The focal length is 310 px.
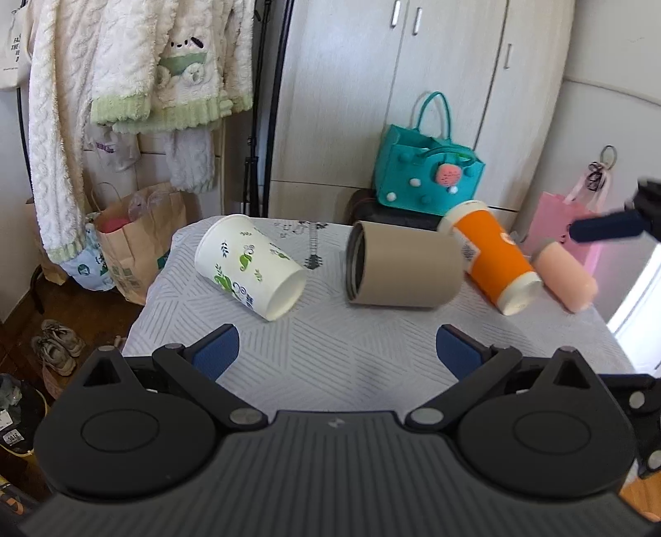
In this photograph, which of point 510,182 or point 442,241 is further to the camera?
point 510,182

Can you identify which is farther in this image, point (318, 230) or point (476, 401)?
point (318, 230)

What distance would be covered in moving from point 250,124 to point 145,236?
554 millimetres

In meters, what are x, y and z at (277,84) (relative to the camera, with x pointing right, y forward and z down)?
(-0.148, 0.716, -0.447)

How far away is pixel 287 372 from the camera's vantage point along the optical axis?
21.8 cm

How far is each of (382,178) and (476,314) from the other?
58.9 cm

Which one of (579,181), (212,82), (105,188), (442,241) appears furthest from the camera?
(105,188)

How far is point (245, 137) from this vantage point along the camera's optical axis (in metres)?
1.08

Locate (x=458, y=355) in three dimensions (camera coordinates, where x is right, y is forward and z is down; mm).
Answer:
(51, 115, 41)

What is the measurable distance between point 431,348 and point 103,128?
3.673ft

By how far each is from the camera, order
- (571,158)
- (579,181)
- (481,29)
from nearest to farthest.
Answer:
1. (481,29)
2. (579,181)
3. (571,158)

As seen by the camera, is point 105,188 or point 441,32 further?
point 105,188

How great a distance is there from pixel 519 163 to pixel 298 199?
2.871 feet

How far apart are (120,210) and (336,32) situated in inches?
33.70

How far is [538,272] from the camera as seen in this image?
0.39 metres

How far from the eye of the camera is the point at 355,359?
239 millimetres

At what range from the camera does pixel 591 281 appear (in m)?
0.31

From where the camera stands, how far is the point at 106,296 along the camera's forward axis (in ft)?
3.19

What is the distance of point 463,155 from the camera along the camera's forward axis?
30.69 inches

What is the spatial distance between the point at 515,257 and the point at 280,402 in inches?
11.15

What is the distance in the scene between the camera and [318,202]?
1026 millimetres

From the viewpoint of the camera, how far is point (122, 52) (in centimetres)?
32.7

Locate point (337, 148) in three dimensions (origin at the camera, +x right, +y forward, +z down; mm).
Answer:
(11, 927, -332)
